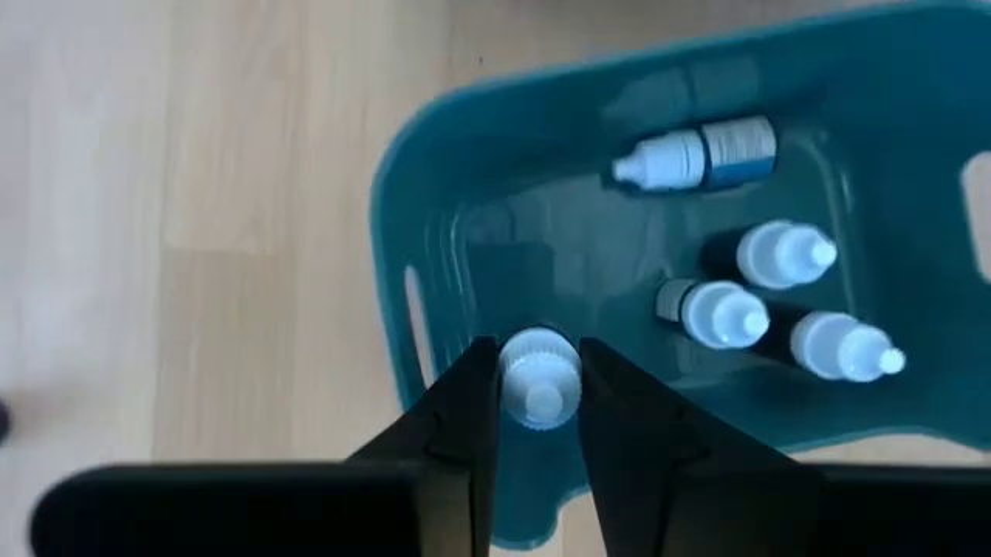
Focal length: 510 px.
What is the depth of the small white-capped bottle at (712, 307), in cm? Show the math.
Physical size: about 1.7 cm
Opposite edges: (710, 347), (714, 282)
Size in pixels = sqrt((714 - 710)^2 + (347 - 282)^2) = 65 px
Distance = focal length * physical size / size in pixels = 510 * 1.7 / 65 = 13.3 cm
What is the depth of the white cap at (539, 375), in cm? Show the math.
Physical size: about 2.0 cm
Opposite edges: (539, 328), (539, 429)
Size in pixels = 429 - 328 = 101 px
Distance = focal length * physical size / size in pixels = 510 * 2.0 / 101 = 10.1 cm
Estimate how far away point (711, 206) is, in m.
0.165
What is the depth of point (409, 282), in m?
0.125
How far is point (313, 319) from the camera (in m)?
0.170
